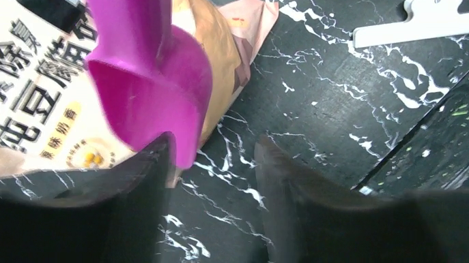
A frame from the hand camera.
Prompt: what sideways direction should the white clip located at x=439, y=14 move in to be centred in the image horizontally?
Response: Left.

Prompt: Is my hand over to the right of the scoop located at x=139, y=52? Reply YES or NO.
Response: YES.

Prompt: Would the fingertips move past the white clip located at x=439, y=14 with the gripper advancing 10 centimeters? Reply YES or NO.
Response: NO.

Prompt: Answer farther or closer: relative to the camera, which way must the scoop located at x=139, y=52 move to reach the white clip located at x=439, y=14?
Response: Farther.

